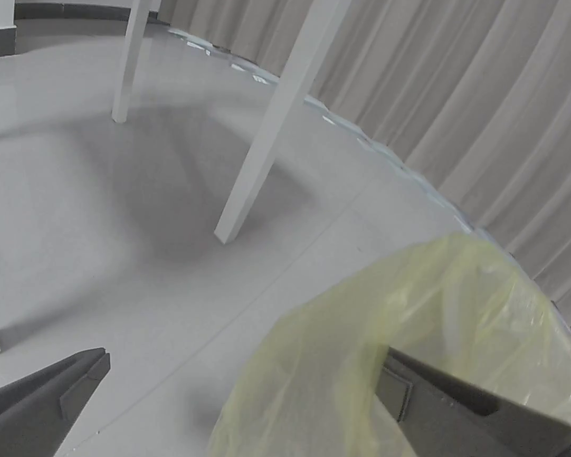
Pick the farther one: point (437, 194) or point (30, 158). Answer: Point (437, 194)
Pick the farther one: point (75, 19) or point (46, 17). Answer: Point (75, 19)
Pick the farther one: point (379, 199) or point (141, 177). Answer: Point (379, 199)
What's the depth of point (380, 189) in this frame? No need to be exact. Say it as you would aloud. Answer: Eighty-six centimetres
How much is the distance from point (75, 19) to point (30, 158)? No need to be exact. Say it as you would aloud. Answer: One hundred forty-six centimetres
